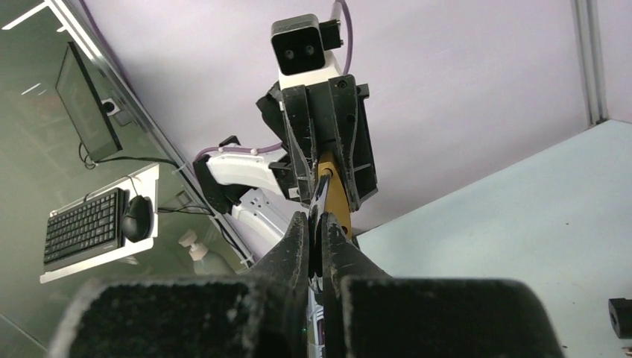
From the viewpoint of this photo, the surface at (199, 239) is eight hundred ninety millimetres away.
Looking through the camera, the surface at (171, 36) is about seven hundred eight millimetres away.
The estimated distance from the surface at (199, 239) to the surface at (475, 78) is eight hundred forty-two millimetres.
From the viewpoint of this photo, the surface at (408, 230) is seven hundred ninety-seven millimetres away.
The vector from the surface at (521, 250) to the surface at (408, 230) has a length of two hundred fifty-four millimetres.
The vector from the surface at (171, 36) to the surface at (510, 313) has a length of eight hundred thirty millimetres.
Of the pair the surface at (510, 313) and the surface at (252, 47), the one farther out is the surface at (252, 47).
